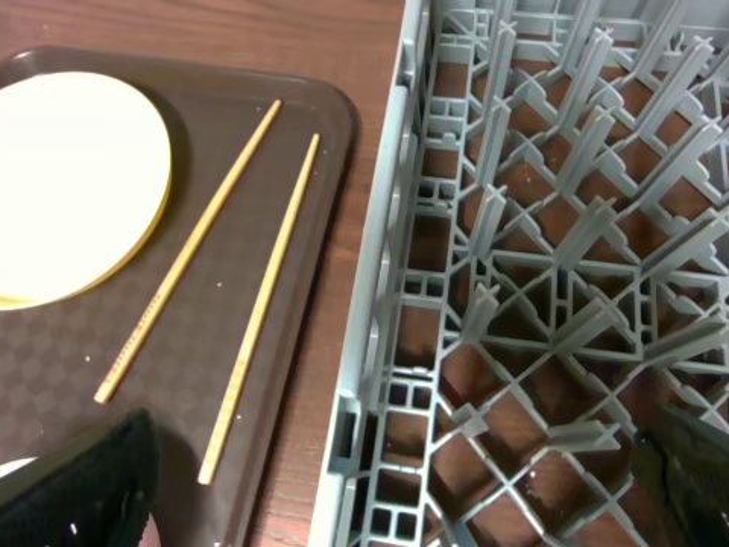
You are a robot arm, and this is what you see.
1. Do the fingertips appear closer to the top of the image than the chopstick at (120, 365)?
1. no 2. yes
1
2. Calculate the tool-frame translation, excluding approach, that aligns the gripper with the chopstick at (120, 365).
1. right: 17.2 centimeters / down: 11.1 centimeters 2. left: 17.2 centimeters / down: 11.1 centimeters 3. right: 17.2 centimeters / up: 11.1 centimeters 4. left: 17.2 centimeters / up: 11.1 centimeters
2
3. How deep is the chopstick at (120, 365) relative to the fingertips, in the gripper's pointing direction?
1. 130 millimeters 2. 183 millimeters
2
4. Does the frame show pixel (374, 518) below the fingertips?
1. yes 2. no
1
